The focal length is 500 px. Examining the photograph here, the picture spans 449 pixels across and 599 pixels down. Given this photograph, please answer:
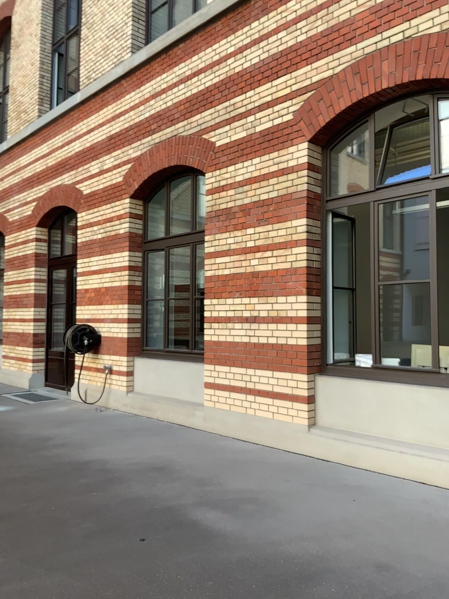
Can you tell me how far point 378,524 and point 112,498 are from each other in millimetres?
1918

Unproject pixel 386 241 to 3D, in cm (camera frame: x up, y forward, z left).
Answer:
(53, 473, -151)

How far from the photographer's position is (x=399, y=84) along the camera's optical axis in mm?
4367

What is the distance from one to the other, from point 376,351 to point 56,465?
3138 mm

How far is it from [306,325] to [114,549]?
8.98 feet

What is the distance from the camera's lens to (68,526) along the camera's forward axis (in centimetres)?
332

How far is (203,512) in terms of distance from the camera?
352cm

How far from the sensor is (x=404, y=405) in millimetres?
4379

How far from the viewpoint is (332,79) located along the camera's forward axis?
4.98 metres

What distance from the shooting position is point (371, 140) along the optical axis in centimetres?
497

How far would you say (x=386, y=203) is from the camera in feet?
15.5

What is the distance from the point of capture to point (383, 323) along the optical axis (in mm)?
4758

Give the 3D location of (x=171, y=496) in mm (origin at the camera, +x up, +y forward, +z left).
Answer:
(-1507, 3826, 416)

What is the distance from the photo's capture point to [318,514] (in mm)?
3447

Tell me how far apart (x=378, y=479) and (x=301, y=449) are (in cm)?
91

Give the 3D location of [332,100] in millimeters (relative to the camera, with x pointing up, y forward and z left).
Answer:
(1921, 4906, -1040)

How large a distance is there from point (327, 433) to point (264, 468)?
2.49ft
